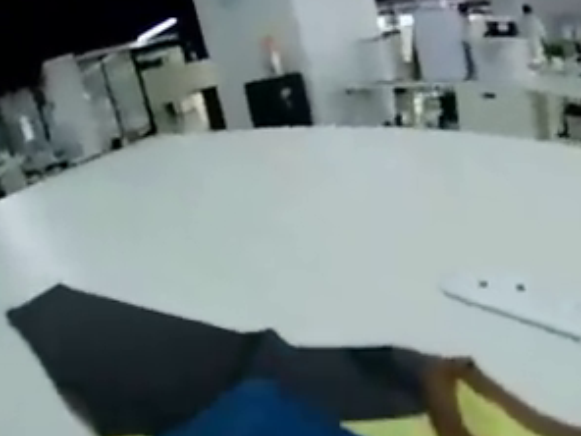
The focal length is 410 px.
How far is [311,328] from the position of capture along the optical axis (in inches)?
12.48

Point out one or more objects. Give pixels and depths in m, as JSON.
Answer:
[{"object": "grey sleeve", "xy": [124, 356], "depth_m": 0.308}]

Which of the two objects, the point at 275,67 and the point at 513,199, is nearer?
the point at 513,199

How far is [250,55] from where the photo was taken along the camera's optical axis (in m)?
2.865

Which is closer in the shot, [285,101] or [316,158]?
[316,158]

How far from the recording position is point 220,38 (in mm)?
2980

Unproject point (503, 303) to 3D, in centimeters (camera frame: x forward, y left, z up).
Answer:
(30.3, -17.9, -6.3)

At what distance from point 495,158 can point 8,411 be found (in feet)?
2.572

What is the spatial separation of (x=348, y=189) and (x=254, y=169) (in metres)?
0.273

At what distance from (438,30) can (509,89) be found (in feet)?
1.651

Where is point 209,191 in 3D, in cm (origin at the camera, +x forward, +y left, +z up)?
(74.8, 14.8, 5.0)

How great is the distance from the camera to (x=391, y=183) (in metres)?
0.623

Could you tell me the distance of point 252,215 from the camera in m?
0.584

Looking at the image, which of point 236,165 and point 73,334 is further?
point 236,165

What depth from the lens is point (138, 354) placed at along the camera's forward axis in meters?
0.308

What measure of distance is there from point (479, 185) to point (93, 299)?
21.20 inches

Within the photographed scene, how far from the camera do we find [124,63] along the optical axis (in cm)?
557.8

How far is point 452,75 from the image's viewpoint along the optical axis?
2.129 meters
